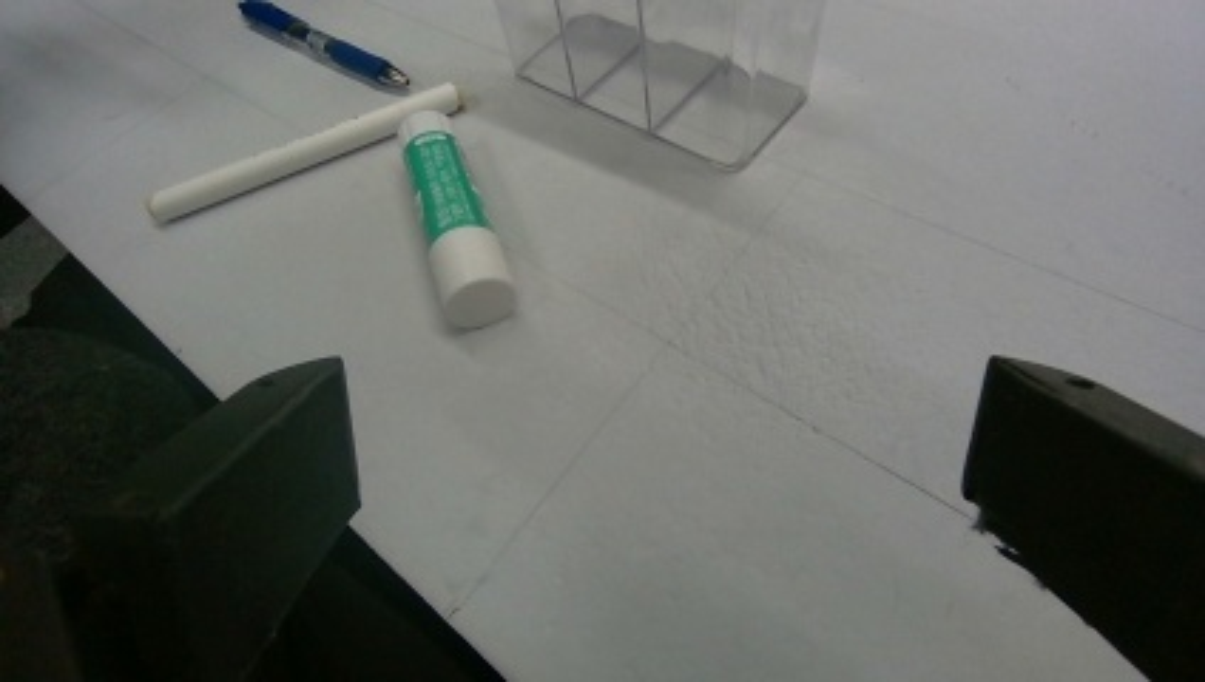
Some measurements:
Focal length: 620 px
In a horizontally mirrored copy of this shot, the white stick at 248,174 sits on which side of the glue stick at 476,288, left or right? Right.
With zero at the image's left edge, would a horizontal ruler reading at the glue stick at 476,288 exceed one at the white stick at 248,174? Yes.
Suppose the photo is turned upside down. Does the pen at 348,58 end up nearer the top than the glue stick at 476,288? No.
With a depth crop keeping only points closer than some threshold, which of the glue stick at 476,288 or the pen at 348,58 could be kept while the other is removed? The glue stick.
